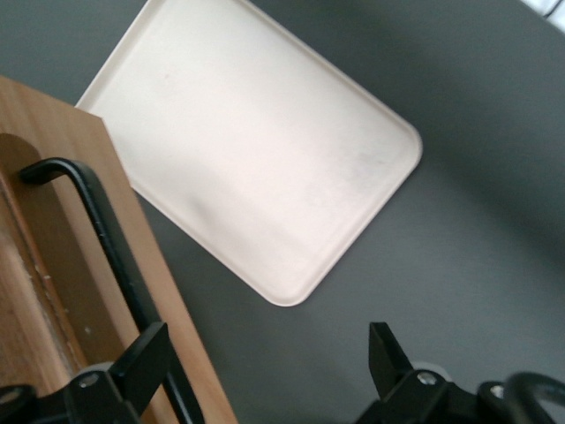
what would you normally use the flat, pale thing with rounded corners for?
it looks like a tray, which is normally used for holding or carrying things.

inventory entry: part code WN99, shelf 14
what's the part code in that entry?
WN99

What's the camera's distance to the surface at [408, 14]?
The depth is 390 millimetres.

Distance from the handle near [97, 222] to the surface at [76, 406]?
Somewhere around 113 millimetres.

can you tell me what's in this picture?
a pale tray lies on a dark grey surface next to a wooden object with a black handle, with black gripper parts along the bottom edge.

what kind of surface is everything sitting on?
it's a plain, dark grey surface.

